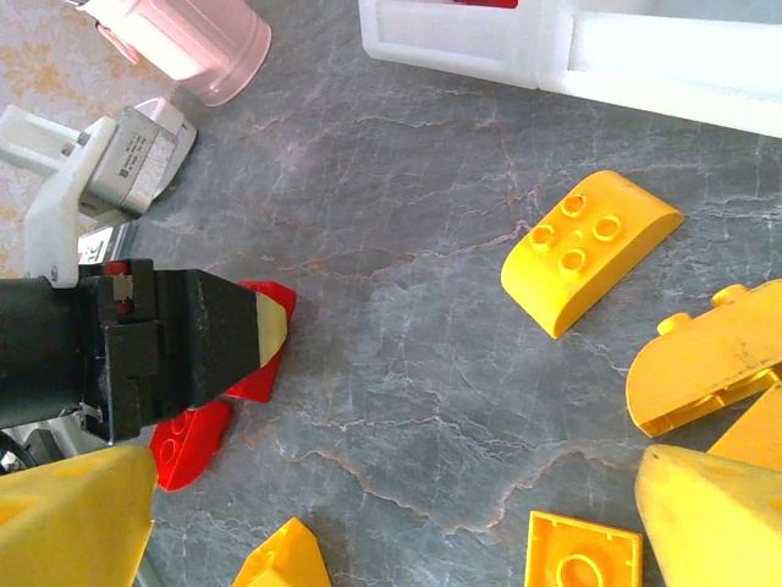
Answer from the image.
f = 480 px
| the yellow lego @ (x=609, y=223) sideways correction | Right by 7cm |
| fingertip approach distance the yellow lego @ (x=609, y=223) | 9cm |
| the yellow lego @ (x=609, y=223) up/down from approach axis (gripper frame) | Up by 2cm |
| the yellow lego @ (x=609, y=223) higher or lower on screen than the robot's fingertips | Higher |
